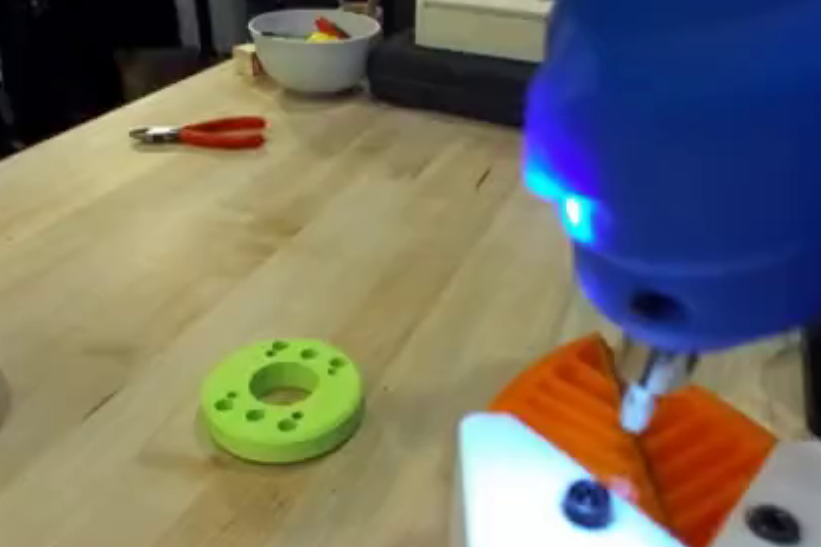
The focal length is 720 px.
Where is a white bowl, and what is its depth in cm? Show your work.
Pixel: (315, 66)
Opposite edges: (257, 50), (368, 50)
Size in pixels = 368 - 257 = 111 px
Real size ≈ 12.5 cm
Distance from the camera = focal length · real size / size in pixels = 720 · 12.5 / 111 = 81.1 cm
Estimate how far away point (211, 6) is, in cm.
245.5
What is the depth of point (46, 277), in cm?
51.8
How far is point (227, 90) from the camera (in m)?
0.867
